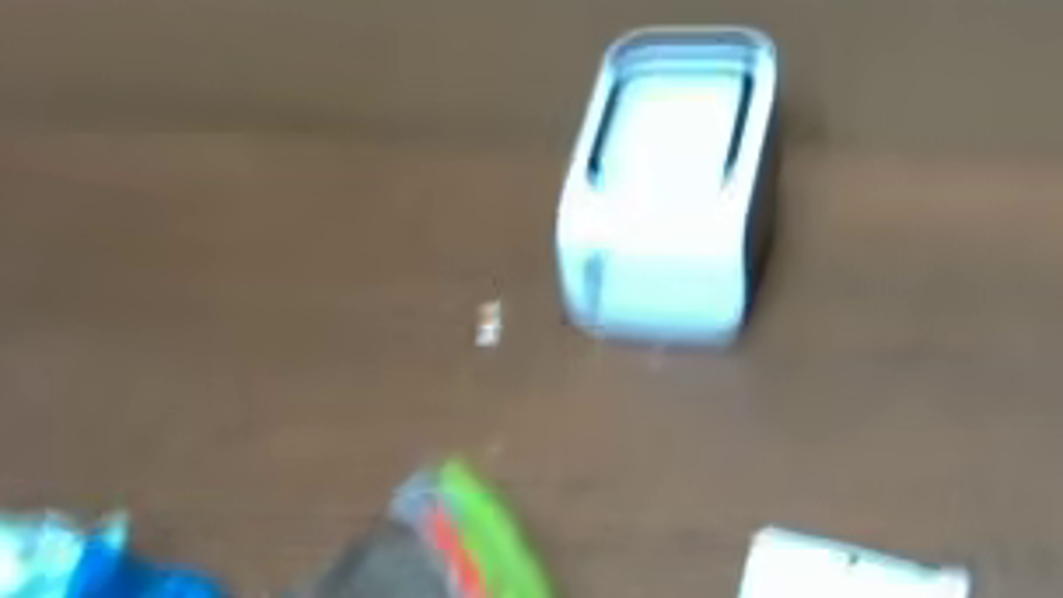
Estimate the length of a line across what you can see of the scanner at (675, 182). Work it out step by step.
Physical span: about 9.4 cm
Opposite edges: (568, 171), (766, 193)
Span in the image = sqrt((766 - 568)^2 + (193 - 171)^2) = 199 px
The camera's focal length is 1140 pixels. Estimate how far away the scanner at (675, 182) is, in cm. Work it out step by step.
Distance = focal length * physical span / span in the image = 1140 * 9.4 / 199 = 53.8 cm
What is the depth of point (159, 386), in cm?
58.5
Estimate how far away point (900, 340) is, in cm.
50.7
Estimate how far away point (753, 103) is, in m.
0.526
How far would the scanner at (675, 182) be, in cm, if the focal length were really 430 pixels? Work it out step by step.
Distance = focal length * physical span / span in the image = 430 * 9.4 / 199 = 20.3 cm
